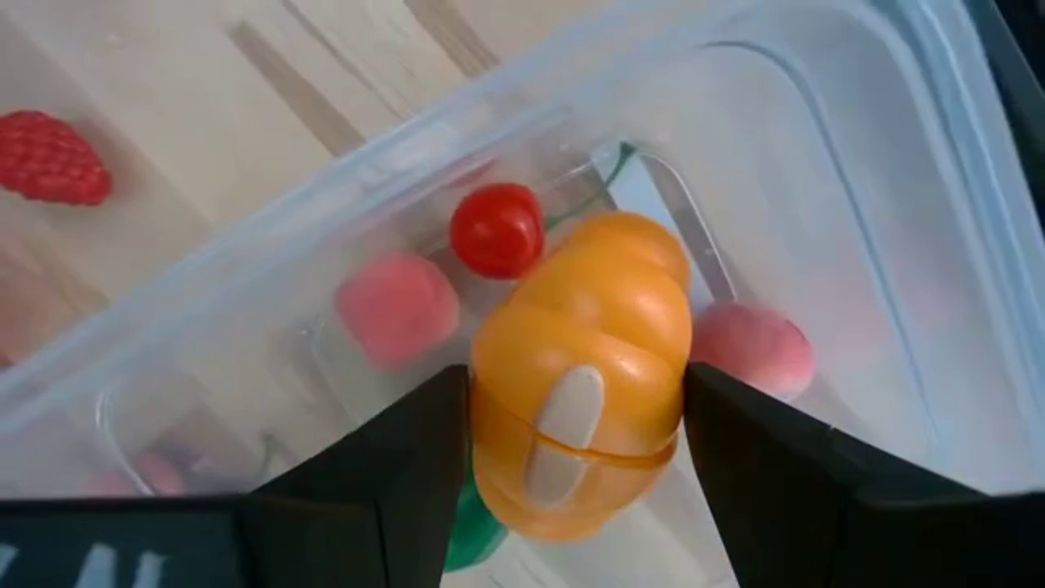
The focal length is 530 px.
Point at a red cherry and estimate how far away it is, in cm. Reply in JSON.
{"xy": [495, 222], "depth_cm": 13.6}
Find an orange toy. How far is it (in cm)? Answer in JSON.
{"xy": [582, 342], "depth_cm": 8.9}
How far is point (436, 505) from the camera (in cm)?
8.0
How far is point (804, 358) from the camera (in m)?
0.135
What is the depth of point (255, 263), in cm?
16.4
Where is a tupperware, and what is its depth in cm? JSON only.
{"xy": [807, 113], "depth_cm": 14.5}
